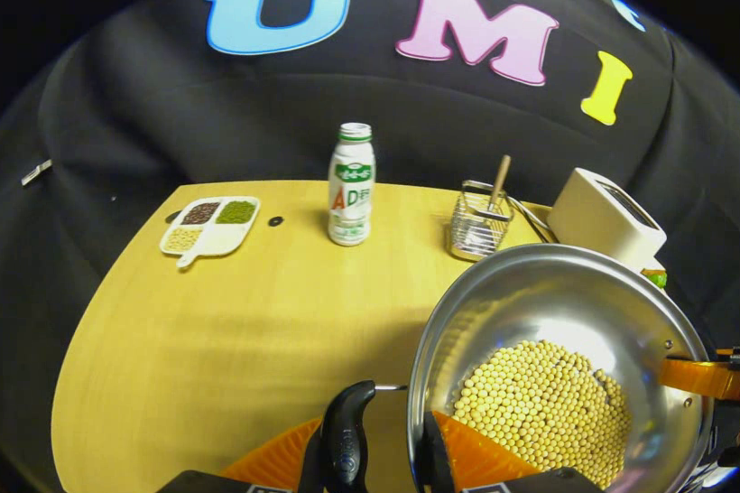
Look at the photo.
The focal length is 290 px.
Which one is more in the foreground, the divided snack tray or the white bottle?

white bottle

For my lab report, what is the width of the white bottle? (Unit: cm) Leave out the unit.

6.0

